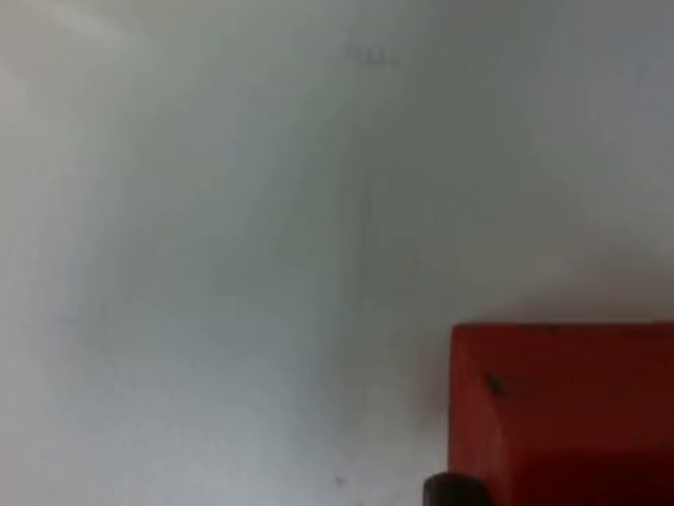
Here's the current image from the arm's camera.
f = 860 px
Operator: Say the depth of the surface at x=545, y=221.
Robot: 13.5 cm
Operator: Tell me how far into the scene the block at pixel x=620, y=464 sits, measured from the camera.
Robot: 9.1 cm
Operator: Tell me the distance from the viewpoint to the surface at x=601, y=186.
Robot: 13.4 cm
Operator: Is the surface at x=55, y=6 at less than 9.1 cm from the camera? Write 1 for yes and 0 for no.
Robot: 0
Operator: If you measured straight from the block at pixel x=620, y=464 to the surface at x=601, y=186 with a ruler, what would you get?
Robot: 5.5 cm
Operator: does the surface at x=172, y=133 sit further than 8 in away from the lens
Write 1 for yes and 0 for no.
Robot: 0
